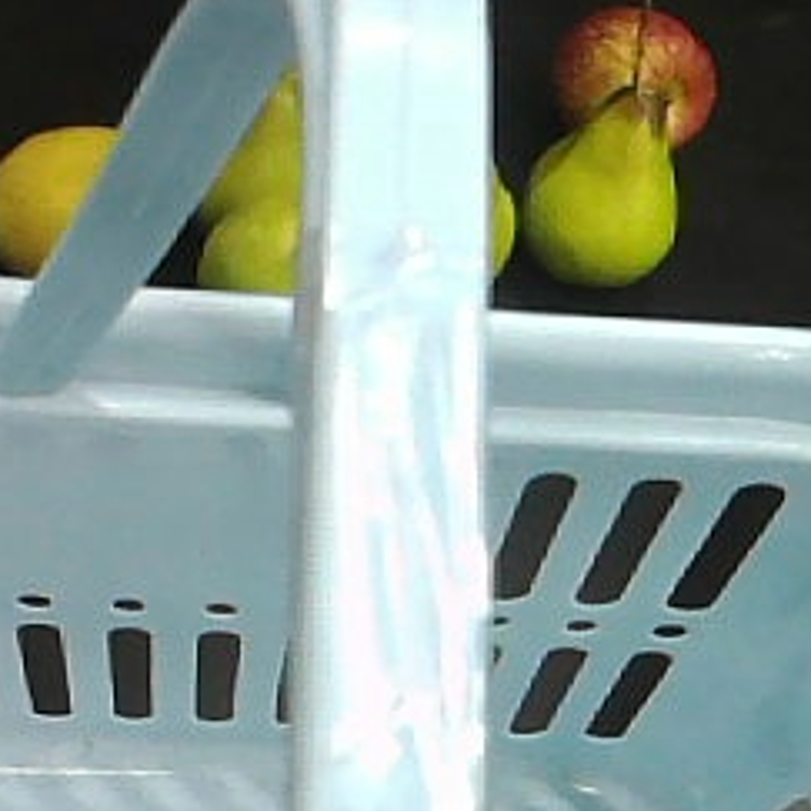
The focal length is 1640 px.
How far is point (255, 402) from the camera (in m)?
0.240
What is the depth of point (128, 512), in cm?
26.1
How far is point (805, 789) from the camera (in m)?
0.296
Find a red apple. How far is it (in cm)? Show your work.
Location: (625, 48)
Edge pixels: (559, 53), (716, 84)
Size in pixels = sqrt((716 - 559)^2 + (84 - 53)^2) = 160 px
Physical size: about 7.6 cm
Depth = focal length * physical size / size in pixels = 1640 * 7.6 / 160 = 77.9 cm
